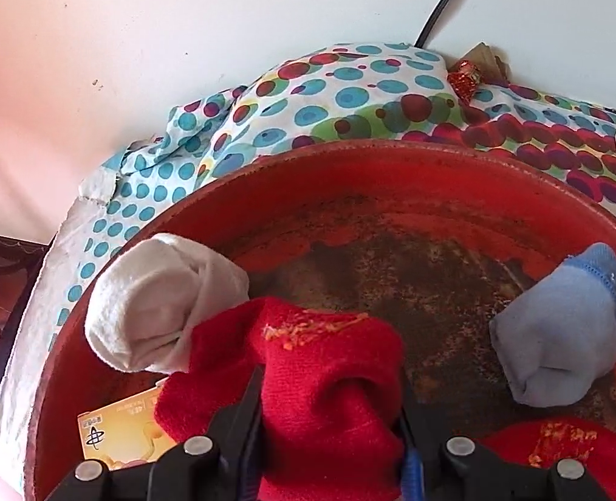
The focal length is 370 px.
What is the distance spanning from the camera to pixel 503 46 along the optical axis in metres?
0.292

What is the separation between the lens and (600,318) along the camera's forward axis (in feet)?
0.364

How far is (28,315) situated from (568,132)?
63.9 centimetres

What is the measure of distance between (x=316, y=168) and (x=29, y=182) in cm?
85.8

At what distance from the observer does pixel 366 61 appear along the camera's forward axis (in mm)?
291

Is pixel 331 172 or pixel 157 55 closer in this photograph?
pixel 331 172

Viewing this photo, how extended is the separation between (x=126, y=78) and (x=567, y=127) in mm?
531

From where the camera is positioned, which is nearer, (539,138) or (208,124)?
(539,138)

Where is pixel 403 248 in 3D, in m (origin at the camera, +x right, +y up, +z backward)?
(0.052, 0.001, -0.200)

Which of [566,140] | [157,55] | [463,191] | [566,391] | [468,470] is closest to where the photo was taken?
[468,470]

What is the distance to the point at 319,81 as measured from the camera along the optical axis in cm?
27.7

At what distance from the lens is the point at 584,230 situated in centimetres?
16.5

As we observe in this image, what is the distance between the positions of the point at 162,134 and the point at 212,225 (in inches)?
15.17

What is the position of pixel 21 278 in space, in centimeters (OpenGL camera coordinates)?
(-101.7, -7.6, -103.3)

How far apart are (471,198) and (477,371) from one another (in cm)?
10.2

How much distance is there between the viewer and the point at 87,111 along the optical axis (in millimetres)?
499

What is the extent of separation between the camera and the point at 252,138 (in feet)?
0.843

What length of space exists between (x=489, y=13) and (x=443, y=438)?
36.2 cm

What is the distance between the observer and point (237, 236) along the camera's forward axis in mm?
210

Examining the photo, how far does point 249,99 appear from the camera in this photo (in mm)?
306

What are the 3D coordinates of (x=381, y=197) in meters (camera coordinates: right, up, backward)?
(0.044, 0.032, -0.220)

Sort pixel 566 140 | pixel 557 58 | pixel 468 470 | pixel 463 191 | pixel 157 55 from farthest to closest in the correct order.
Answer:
pixel 157 55
pixel 557 58
pixel 566 140
pixel 463 191
pixel 468 470
